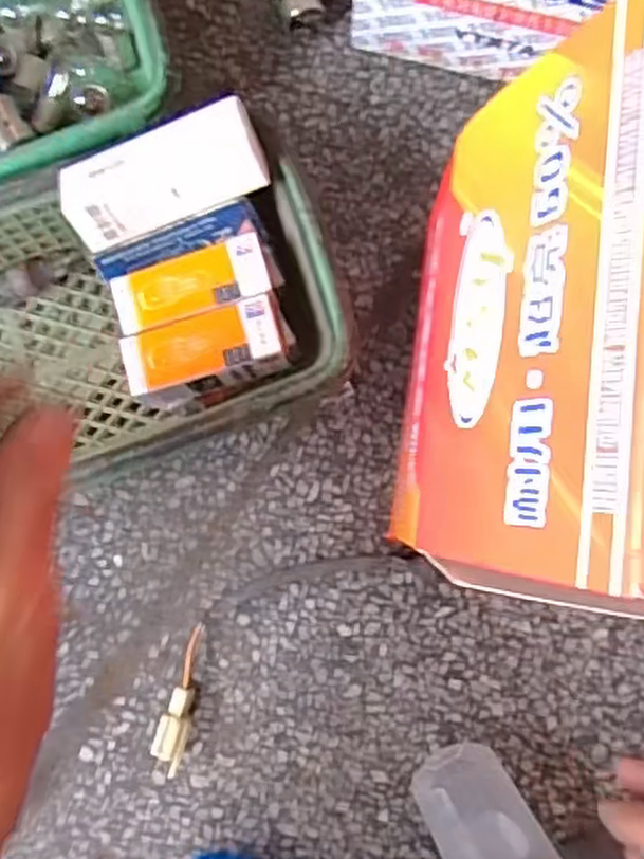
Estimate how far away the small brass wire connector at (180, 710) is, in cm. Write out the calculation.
Edges: (204, 626), (160, 763)
Actual size ≈ 6.6 cm
Apparent size = √((204 − 160)² + (763 − 626)²) = 144 px
Focal length ≈ 790 px
Depth = focal length × actual size ÷ apparent size = 790 × 6.6 ÷ 144 = 36.2 cm
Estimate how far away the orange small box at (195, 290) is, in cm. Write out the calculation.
Edges: (115, 310), (272, 257)
Actual size ≈ 7.0 cm
Apparent size = √((272 − 115)² + (310 − 257)²) = 166 px
Depth = focal length × actual size ÷ apparent size = 790 × 7.0 ÷ 166 = 33.3 cm
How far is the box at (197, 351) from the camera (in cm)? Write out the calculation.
Edges: (126, 380), (288, 328)
Actual size ≈ 7.1 cm
Apparent size = √((288 − 126)² + (380 − 328)²) = 170 px
Depth = focal length × actual size ÷ apparent size = 790 × 7.1 ÷ 170 = 33.0 cm
